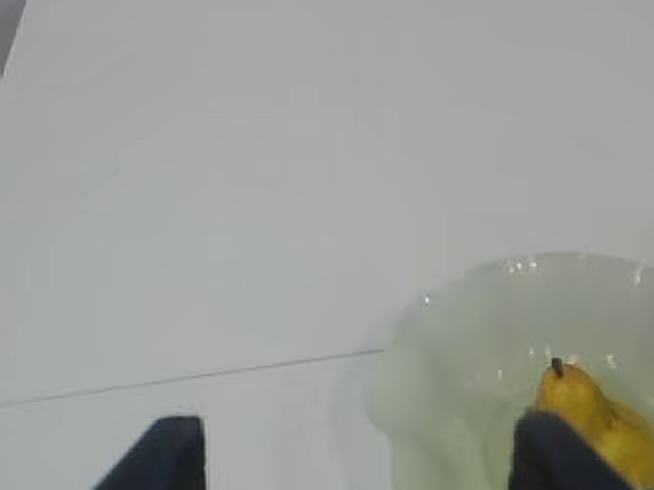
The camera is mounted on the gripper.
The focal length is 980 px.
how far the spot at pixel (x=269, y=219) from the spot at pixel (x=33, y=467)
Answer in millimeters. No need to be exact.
251 mm
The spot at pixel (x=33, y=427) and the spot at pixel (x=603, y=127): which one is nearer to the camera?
the spot at pixel (x=33, y=427)
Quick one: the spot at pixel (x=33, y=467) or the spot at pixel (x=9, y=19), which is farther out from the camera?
the spot at pixel (x=9, y=19)
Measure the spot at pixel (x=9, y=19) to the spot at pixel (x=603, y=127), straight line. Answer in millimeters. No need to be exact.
701 mm
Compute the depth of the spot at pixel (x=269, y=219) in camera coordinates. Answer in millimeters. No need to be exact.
757 mm
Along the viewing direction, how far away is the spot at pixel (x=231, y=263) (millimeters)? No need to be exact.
727 mm
